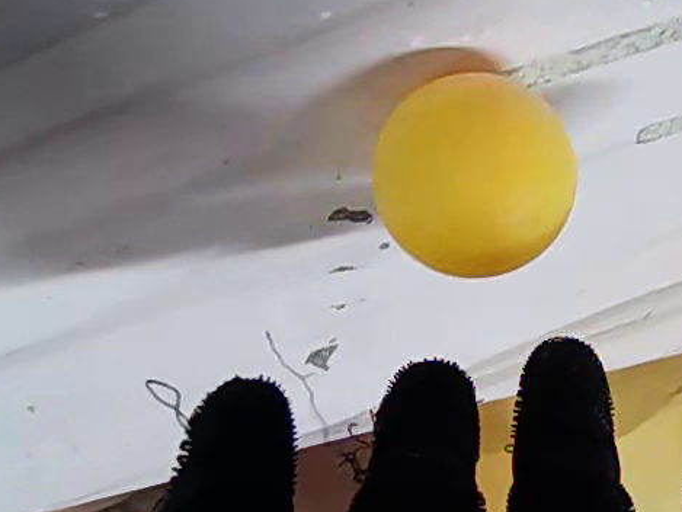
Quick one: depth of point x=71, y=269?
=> About 7.5 in
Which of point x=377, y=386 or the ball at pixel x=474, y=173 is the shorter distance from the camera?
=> The ball at pixel x=474, y=173
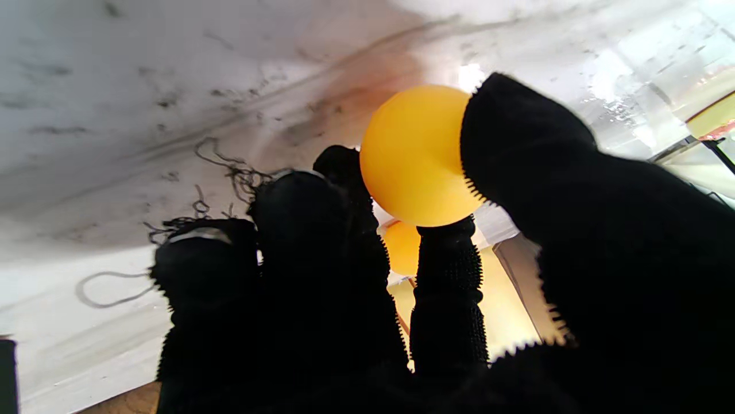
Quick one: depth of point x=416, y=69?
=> About 3.7 in
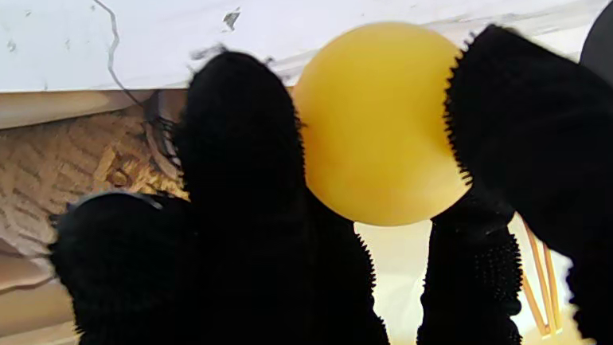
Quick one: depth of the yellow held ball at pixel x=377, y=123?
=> About 3.8 in
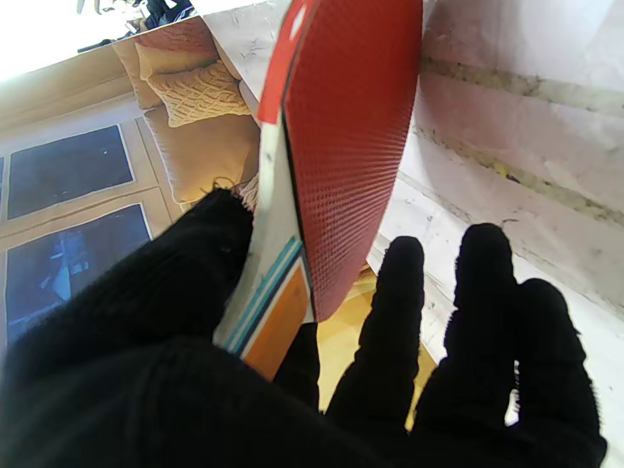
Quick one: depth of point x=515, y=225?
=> About 7.4 in
